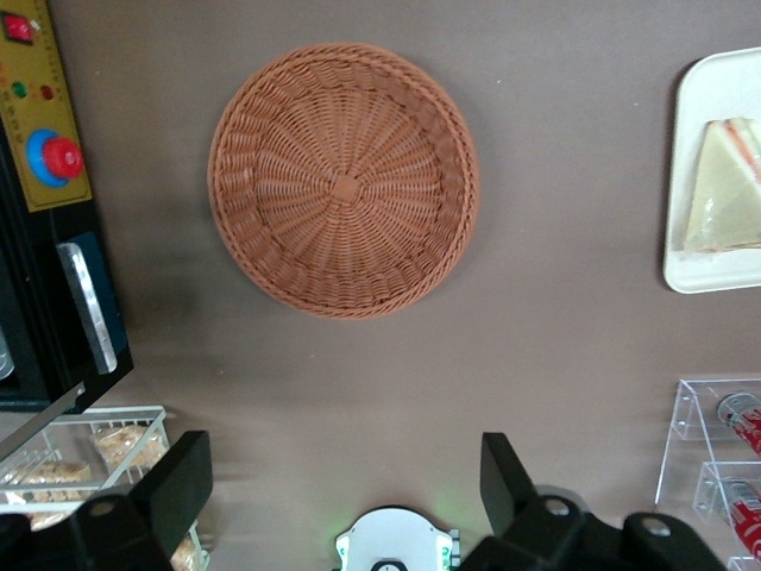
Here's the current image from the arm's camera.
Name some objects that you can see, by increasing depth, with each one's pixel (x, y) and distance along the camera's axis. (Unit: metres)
white rectangular plate: [718, 86], 0.486 m
packaged bread: [725, 208], 0.487 m
round wicker basket: [343, 179], 0.526 m
packaged bread: [52, 472], 0.605 m
clear acrylic rack: [702, 451], 0.657 m
packaged bread: [114, 444], 0.666 m

